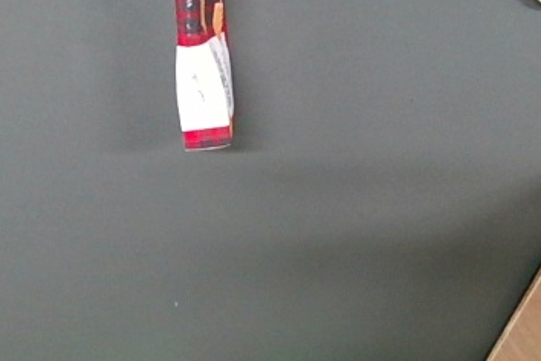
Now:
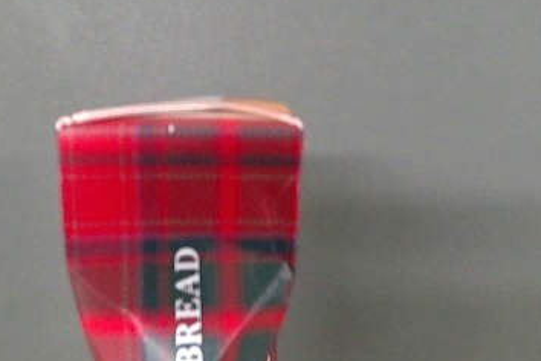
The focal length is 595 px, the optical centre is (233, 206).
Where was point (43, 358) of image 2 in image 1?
[83, 67]
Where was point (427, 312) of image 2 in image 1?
[327, 40]
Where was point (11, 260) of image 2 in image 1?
[62, 0]
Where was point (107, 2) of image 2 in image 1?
out of view
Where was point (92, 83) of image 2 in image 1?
out of view
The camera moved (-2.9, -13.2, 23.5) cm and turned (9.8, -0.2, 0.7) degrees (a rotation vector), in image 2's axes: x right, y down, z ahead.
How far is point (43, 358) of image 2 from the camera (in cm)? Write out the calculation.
Match in image 1: (83, 67)
Lens distortion: small
Corrected for the turn = (83, 67) rotated by (-9.8, 0.2, -0.7) degrees = (88, 173)
Shift in y = 173 - 358 = -185 px
Pixels from centre = 173 - 206 = -33 px
Depth = (focal length * move down - pixels from centre * move ahead) / shift = (595 * (-13.2) - (-33) * 23.5) / (-185) = (-7854 - (-775.5)) / (-185) = -7078.5 / (-185) = 38.3 cm
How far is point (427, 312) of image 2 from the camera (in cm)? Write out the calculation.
Match in image 1: (327, 40)
Lens distortion: small
Corrected for the turn = (327, 40) rotated by (-9.8, 0.2, -0.7) degrees = (325, 145)
Shift in y = 145 - 312 = -167 px
Pixels from centre = 145 - 206 = -61 px
Depth = (focal length * move down - pixels from centre * move ahead) / shift = (595 * (-13.2) - (-61) * 23.5) / (-167) = (-7854 - (-1433.5)) / (-167) = -6420.5 / (-167) = 38.4 cm
